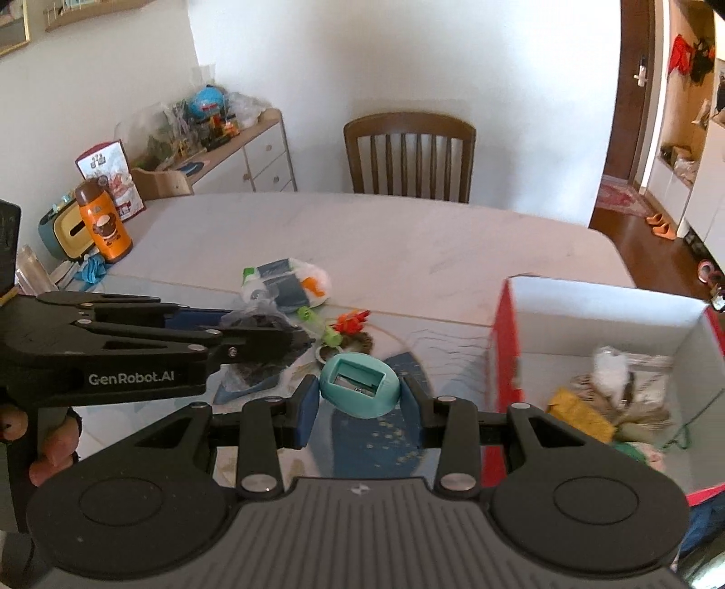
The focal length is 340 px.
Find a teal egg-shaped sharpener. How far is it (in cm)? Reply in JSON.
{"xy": [360, 392], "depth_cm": 13.6}
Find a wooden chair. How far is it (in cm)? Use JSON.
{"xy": [408, 159], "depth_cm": 114.4}
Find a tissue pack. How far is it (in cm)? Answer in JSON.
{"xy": [286, 283], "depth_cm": 42.8}
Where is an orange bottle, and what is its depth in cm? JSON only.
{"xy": [104, 222], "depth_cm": 55.5}
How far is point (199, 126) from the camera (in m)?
1.027
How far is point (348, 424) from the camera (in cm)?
32.9
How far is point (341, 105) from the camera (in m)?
1.135
